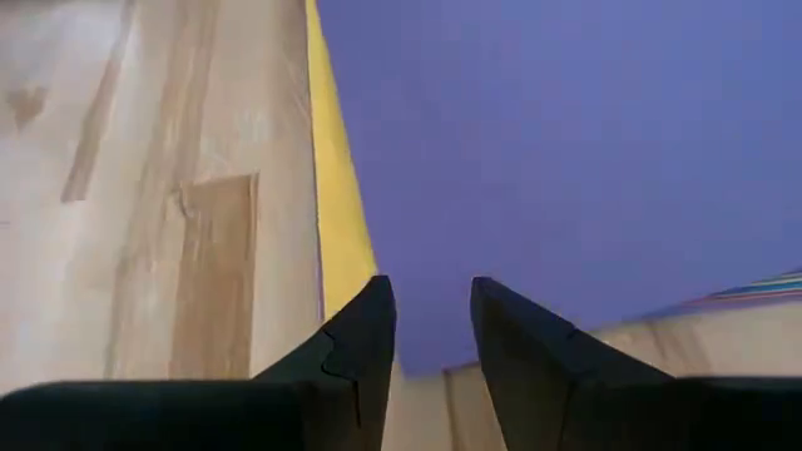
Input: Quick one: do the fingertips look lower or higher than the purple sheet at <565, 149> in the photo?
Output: Lower.
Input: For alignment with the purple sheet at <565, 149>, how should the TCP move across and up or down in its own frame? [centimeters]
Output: 5cm right / 3cm up.
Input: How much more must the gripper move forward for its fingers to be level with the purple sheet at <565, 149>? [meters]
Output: 0.06m.
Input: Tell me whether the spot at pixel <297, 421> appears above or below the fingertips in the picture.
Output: Below.
